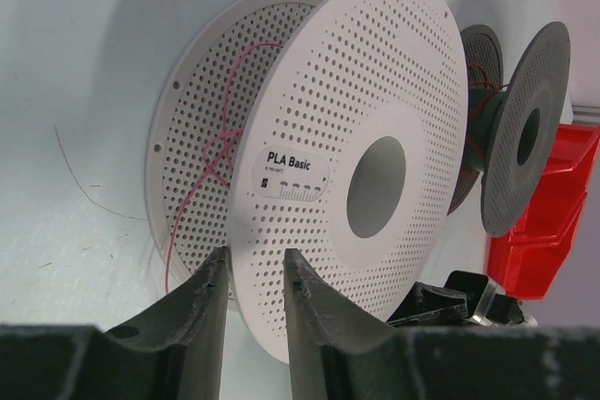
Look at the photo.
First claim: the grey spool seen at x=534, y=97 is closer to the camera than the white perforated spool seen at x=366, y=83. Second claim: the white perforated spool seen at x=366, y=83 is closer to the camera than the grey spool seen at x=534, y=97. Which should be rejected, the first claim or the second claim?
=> The first claim
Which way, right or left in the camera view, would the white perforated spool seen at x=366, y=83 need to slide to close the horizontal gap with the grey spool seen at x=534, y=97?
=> Right
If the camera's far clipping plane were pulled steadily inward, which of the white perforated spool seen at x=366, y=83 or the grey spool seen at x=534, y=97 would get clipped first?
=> The grey spool
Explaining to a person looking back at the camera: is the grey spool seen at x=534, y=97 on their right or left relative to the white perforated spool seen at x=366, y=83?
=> Left
